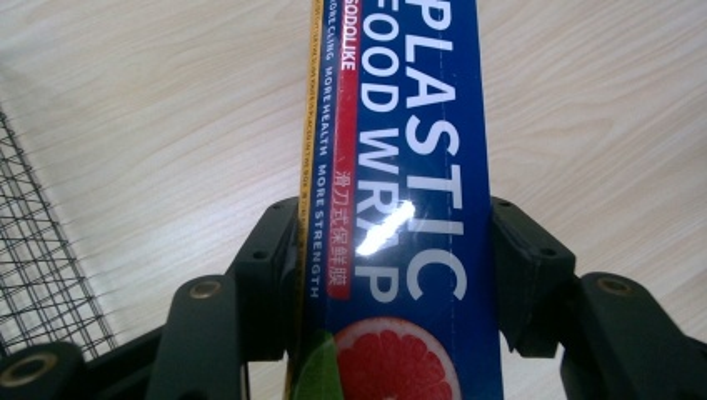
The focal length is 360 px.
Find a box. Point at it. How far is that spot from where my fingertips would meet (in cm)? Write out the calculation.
Where the fingertips would meet: at (384, 224), depth ≈ 11.4 cm
Box: at (399, 340), depth ≈ 7.9 cm
Ahead = object depth − fingertip depth = 7.9 − 11.4 = -3.5 cm
Right of the fingertips ≈ 0.0 cm
Down from the fingertips ≈ 2.3 cm
Distance = √(ahead² + right² + down²) = √((-3.5)² + 0.0² + 2.3²) = 4.2 cm
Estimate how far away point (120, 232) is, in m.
0.23
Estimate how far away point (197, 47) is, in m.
0.25
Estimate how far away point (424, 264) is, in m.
0.09
